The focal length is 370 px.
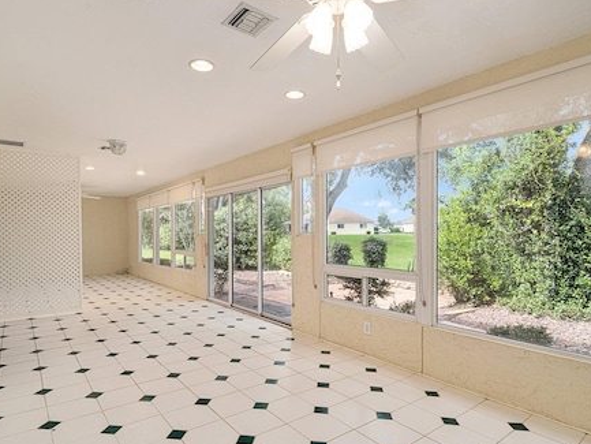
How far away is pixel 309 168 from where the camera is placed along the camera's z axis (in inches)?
184

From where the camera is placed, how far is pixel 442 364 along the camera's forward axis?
127 inches

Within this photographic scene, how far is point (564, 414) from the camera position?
2531 mm

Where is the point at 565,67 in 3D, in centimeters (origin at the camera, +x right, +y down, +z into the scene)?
(184, -104, 259)

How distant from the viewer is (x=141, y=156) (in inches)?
234

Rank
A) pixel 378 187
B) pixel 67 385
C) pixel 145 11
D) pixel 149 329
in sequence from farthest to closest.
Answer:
pixel 149 329 > pixel 378 187 > pixel 67 385 > pixel 145 11

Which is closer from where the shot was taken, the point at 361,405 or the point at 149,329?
the point at 361,405

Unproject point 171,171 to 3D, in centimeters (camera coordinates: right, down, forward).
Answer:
(-249, -98, 733)

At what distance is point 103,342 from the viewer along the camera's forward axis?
4.44m

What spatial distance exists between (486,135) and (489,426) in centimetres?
218

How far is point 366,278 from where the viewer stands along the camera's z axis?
4029mm

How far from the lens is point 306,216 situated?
15.7 feet

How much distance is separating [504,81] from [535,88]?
23 cm

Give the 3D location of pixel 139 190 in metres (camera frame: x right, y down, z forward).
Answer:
(-4.30, -0.83, 10.07)

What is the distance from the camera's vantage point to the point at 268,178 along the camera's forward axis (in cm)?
547

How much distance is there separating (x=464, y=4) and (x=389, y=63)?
1.83 feet

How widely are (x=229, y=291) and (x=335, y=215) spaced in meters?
3.08

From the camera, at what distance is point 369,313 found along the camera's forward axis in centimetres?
393

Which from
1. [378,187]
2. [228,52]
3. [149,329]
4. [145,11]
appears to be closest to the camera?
[145,11]

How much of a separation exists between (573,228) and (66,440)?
3.77 metres

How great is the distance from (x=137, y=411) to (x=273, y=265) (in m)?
3.23

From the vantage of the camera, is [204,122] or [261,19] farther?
[204,122]

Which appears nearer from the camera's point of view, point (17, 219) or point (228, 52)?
point (228, 52)
